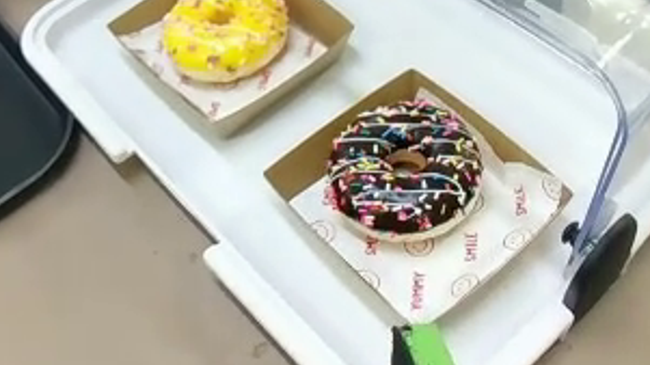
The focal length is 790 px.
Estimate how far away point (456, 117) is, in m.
0.465
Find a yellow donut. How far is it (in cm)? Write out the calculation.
Location: (225, 29)
Opposite edges: (163, 30), (286, 30)
Size in pixels = 286 − 163 = 123 px
Real size ≈ 8.8 cm
Distance from the camera = focal length × real size ÷ size in pixels = 790 × 8.8 ÷ 123 = 56.5 cm
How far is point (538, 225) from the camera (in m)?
0.413
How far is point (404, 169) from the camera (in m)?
0.462
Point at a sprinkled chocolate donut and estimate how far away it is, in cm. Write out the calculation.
Location: (404, 165)
Opposite edges: (329, 169), (480, 169)
Size in pixels = 480 − 329 = 151 px
Real size ≈ 9.0 cm
Distance from the camera = focal length × real size ÷ size in pixels = 790 × 9.0 ÷ 151 = 47.1 cm
